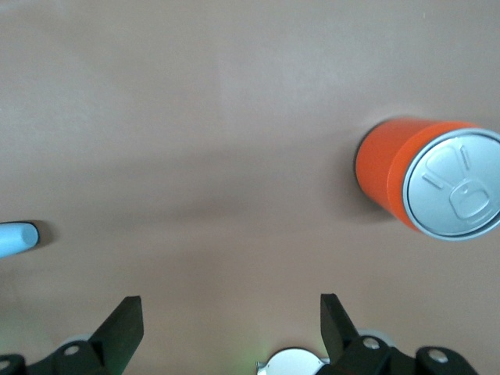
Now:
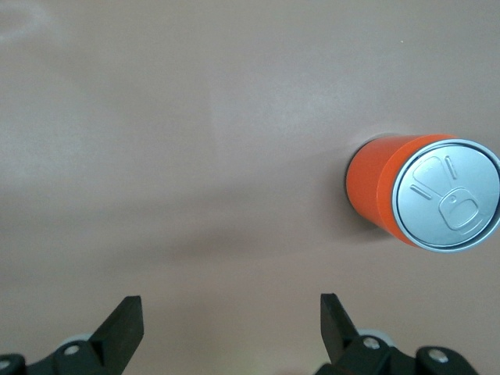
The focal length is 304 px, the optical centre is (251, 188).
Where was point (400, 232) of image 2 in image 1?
[408, 220]
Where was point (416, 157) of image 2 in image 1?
[431, 146]
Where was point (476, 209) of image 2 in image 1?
[487, 200]
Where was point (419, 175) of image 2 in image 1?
[432, 164]
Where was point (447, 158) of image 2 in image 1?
[462, 148]
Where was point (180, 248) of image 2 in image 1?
[188, 224]
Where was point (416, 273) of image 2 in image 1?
[419, 253]
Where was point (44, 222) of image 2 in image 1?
[56, 198]
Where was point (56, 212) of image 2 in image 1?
[67, 189]
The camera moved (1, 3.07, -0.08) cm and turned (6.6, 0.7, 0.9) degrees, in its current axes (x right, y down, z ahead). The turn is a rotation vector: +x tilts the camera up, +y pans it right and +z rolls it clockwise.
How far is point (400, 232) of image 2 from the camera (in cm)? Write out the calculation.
Same point in image 1: (408, 220)
Lens distortion: small
With the camera's turn undone = (408, 220) rotated by (-6.6, -0.7, -0.9) degrees = (407, 253)
Shift in y = 253 - 232 = 21 px
Pixels from centre = 253 - 188 = 65 px
Depth = (focal length · move down - pixels from centre · move ahead) / shift = (304 · 3.07 - 65 · (-0.08)) / 21 = (933.28 - (-5.2)) / 21 = 938.48 / 21 = 44.7 cm
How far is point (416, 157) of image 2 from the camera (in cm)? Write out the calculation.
Same point in image 1: (431, 146)
Lens distortion: small
With the camera's turn undone = (431, 146) rotated by (-6.6, -0.7, -0.9) degrees = (424, 179)
Shift in y = 179 - 157 = 22 px
Pixels from centre = 179 - 188 = -9 px
Depth = (focal length · move down - pixels from centre · move ahead) / shift = (304 · 3.07 - (-9) · (-0.08)) / 22 = (933.28 - 0.72) / 22 = 932.56 / 22 = 42.4 cm
